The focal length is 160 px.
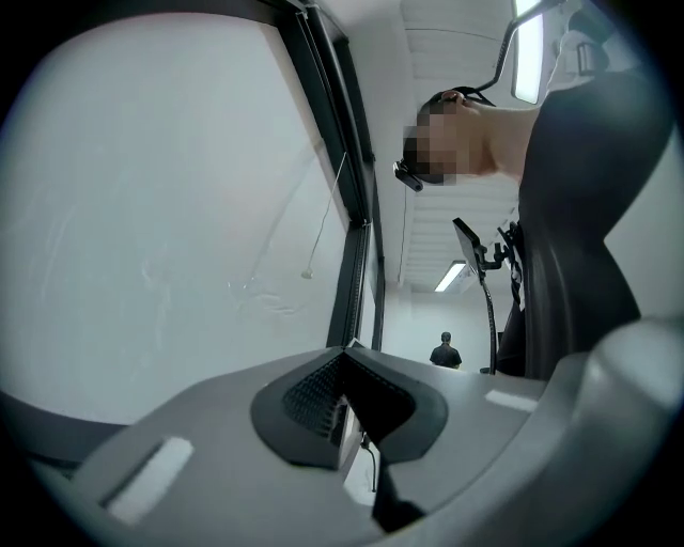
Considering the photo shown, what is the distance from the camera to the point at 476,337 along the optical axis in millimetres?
2892

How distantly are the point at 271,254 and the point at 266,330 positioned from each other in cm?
14.7

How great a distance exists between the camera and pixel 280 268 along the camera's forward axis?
32.6 cm

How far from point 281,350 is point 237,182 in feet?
1.08

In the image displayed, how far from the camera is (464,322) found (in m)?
3.08

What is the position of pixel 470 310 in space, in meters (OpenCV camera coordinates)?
(2.999, 0.870, 3.144)

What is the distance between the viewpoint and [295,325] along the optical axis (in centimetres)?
37.4

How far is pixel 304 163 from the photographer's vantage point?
386mm

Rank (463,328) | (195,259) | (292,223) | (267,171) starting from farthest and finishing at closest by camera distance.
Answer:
(463,328)
(292,223)
(267,171)
(195,259)

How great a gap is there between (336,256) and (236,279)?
44.5 centimetres

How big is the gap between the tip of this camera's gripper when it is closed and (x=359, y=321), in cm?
53.8

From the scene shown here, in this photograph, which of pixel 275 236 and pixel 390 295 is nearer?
pixel 275 236

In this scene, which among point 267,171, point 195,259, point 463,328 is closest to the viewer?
point 195,259

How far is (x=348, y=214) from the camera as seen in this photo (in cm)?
75.6

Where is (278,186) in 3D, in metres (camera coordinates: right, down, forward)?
(-0.135, -0.183, 0.303)

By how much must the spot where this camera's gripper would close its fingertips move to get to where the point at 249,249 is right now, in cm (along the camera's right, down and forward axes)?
(-16.3, -9.3, 13.6)

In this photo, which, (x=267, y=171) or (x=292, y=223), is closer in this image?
(x=267, y=171)

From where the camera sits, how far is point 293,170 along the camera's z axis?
0.34 meters

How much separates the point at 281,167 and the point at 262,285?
0.847 feet

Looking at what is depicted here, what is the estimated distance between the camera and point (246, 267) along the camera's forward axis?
0.24 metres

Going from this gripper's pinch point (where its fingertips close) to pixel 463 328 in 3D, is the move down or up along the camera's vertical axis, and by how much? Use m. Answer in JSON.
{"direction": "down", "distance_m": 1.193}

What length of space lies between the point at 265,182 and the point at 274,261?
156mm

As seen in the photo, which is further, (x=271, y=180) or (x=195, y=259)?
(x=271, y=180)

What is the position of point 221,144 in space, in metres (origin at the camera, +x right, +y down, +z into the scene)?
(-0.177, -0.189, 0.165)

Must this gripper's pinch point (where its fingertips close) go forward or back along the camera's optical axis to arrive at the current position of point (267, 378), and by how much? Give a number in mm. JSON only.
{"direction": "back", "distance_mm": 46}

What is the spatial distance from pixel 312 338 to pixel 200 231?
1.287 feet

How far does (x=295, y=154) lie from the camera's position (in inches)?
13.56
